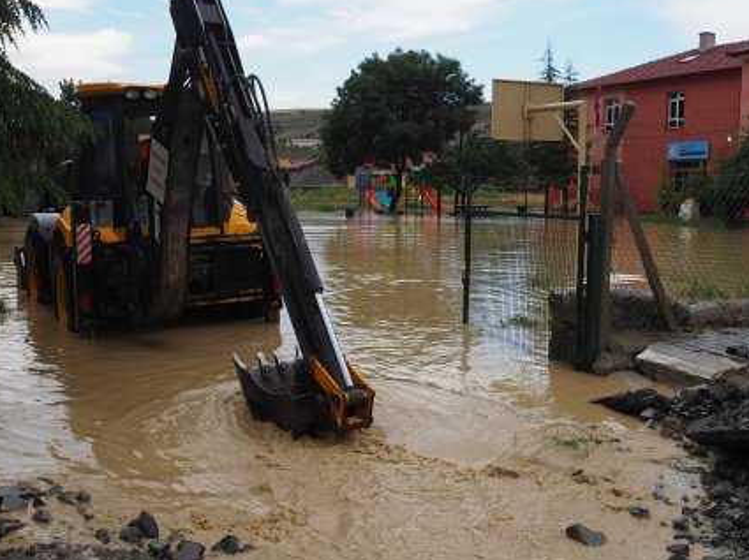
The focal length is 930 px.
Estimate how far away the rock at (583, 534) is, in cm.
454.3
